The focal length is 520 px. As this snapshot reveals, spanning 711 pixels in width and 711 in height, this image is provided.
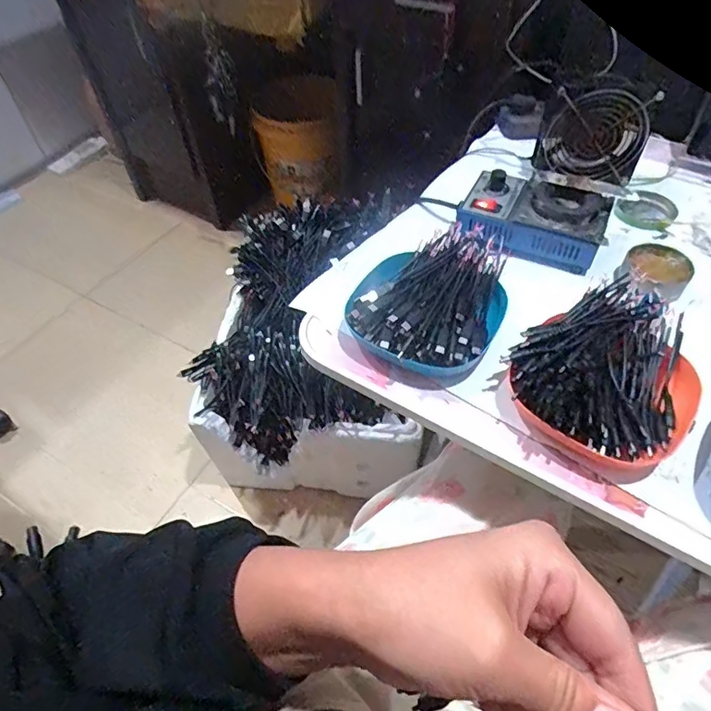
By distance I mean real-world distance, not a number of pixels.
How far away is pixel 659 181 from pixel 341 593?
66.5 cm

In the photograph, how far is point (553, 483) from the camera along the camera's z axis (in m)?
0.402

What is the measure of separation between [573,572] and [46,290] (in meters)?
1.354

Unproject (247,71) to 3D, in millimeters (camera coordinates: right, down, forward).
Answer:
(-223, -588, 1069)

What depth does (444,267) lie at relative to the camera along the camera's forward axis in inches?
19.53

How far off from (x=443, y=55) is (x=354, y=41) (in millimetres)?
199

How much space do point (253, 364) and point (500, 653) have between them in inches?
26.70

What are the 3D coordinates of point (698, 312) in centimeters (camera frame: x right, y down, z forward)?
(33.6, -4.2, 50.5)

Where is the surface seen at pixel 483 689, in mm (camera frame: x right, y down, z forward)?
(43, 112, 173)

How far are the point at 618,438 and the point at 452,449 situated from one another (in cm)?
21.3

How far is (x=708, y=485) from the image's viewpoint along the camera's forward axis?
1.287 ft

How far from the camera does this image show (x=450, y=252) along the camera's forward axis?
20.03 inches

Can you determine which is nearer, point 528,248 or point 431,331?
point 431,331

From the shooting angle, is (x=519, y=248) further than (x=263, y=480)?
No

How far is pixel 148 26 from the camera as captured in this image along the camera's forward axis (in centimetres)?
112.0

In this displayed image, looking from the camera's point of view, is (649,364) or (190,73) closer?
(649,364)

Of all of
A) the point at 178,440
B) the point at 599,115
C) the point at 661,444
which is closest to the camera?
the point at 661,444

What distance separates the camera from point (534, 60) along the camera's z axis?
71.6 centimetres

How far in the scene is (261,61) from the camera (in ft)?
3.448

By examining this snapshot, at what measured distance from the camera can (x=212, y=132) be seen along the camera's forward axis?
1.356 meters

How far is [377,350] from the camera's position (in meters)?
0.459

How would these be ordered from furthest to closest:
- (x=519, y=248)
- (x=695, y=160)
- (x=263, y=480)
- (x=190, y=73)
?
(x=190, y=73), (x=263, y=480), (x=695, y=160), (x=519, y=248)

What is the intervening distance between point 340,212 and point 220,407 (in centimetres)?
41.9
